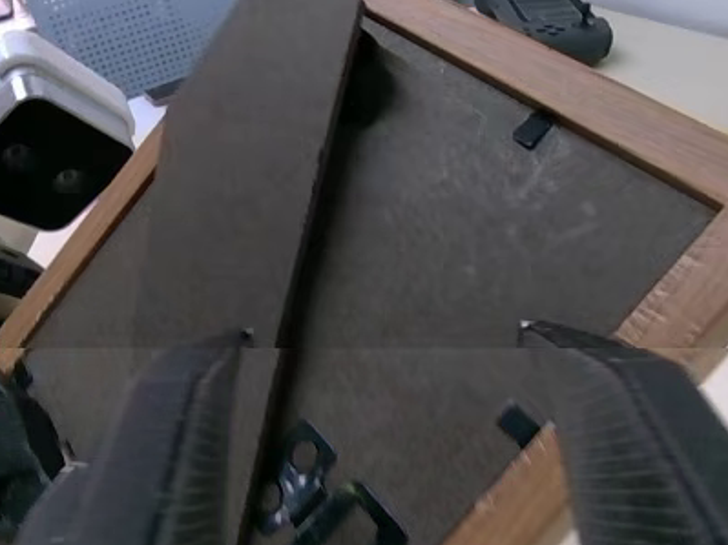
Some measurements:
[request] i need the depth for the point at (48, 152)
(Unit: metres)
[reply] 0.185 m
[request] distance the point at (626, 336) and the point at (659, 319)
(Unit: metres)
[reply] 0.005 m
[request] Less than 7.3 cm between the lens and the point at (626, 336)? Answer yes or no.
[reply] no
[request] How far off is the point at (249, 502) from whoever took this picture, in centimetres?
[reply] 12.7 cm
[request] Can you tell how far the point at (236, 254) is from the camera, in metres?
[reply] 0.139 m
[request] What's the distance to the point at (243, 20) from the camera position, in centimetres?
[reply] 15.3 cm
